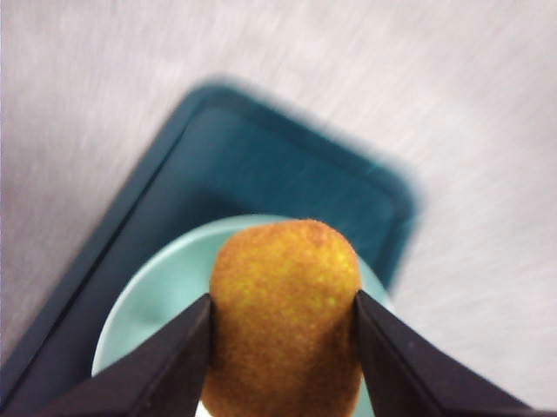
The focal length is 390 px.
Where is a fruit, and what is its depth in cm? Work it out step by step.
Position in the image: (285, 278)
Edges: (214, 318), (352, 318)
Size in the image = 352 - 214 = 138 px
Physical size ≈ 4.0 cm
Depth = focal length × physical size / size in the image = 390 × 4.0 / 138 = 11.3 cm
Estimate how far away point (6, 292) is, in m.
0.211
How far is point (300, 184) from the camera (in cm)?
25.4
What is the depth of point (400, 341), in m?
0.089
